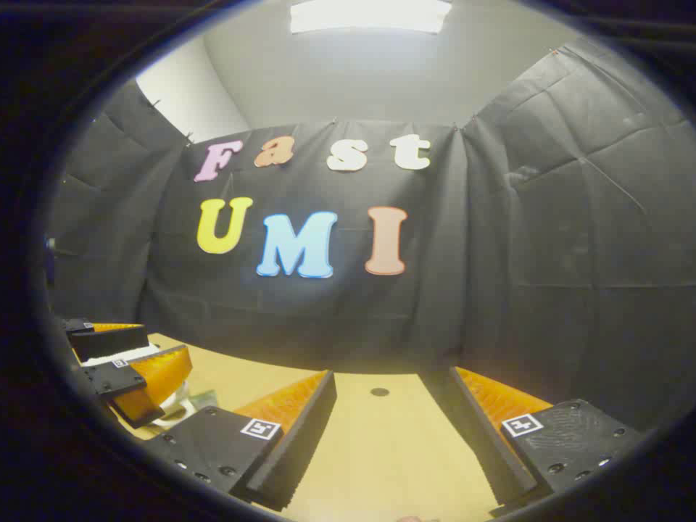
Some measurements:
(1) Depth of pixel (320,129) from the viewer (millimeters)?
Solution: 698 millimeters
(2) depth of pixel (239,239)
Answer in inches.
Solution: 26.0 inches
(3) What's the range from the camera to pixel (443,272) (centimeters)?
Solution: 61.5 centimeters
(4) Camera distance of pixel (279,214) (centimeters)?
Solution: 66.5 centimeters
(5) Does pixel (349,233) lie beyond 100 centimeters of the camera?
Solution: no
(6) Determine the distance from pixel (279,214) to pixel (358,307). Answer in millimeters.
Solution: 386 millimeters
